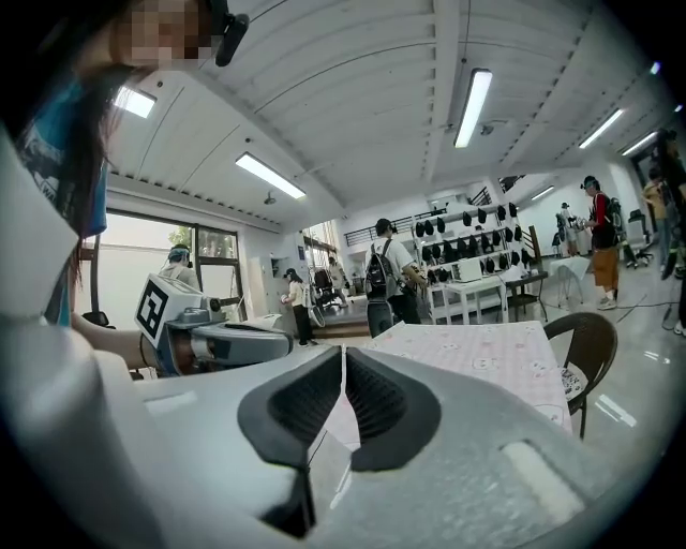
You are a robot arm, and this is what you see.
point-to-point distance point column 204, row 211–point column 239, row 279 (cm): 155
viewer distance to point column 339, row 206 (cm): 363
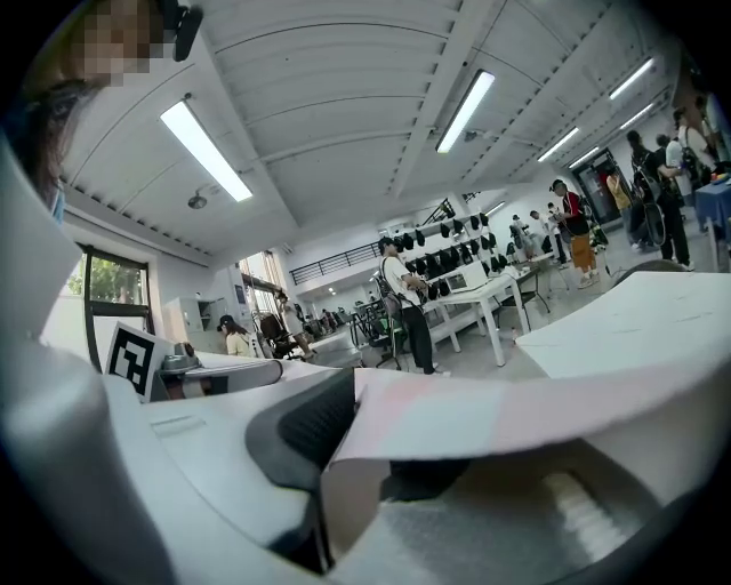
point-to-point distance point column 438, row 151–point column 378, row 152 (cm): 80
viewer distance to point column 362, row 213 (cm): 310
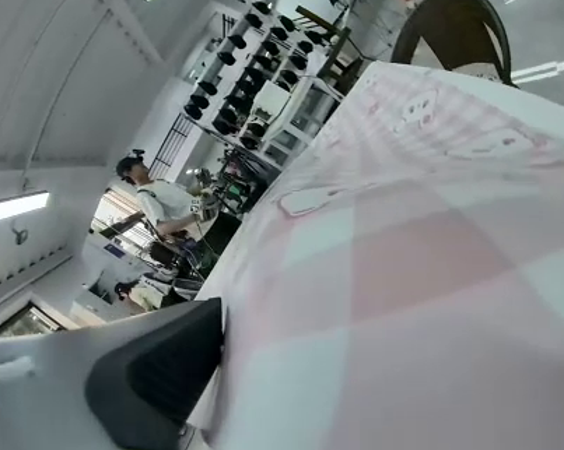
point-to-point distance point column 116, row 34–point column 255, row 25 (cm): 182
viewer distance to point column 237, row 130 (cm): 255
